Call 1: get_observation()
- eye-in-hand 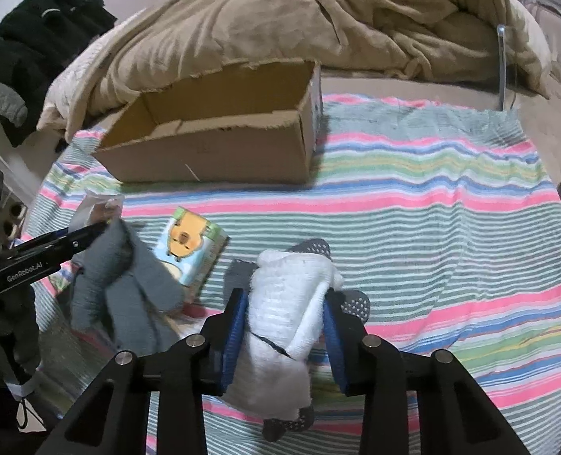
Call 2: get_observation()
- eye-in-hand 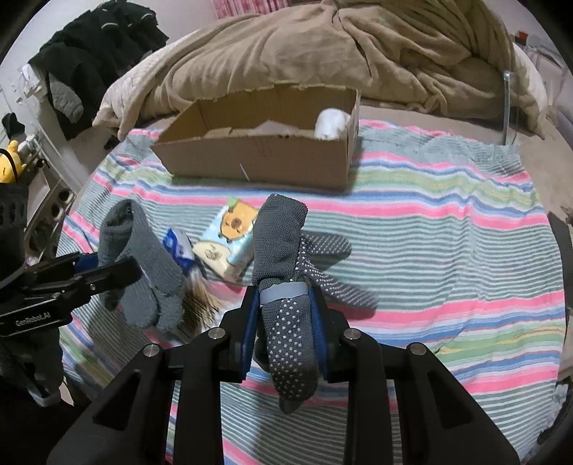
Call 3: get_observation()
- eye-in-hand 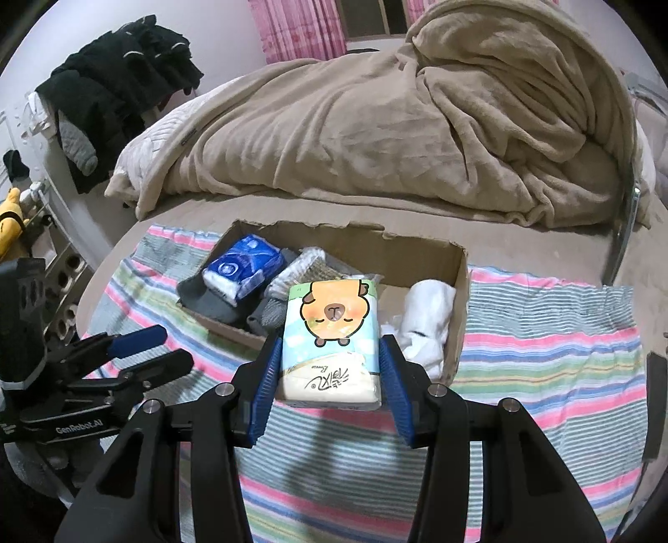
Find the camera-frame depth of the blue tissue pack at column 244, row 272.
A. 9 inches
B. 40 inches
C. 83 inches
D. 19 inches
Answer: A.
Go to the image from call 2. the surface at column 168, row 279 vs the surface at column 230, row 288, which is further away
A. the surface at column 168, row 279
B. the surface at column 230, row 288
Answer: B.
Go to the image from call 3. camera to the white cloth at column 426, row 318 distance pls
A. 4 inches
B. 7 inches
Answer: B.
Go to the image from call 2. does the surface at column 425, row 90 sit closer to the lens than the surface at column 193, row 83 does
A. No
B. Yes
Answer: B.
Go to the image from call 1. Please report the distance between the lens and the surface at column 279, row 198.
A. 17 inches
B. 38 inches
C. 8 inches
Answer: C.
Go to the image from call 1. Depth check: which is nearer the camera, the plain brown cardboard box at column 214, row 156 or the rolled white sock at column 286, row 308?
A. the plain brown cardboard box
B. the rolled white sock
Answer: B.
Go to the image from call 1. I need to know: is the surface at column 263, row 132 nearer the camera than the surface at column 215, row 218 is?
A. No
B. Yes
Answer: B.
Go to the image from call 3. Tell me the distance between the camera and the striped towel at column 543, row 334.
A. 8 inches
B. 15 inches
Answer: A.
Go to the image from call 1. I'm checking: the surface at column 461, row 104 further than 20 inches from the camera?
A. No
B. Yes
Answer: A.
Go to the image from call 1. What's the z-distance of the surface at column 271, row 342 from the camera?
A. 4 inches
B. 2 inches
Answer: A.
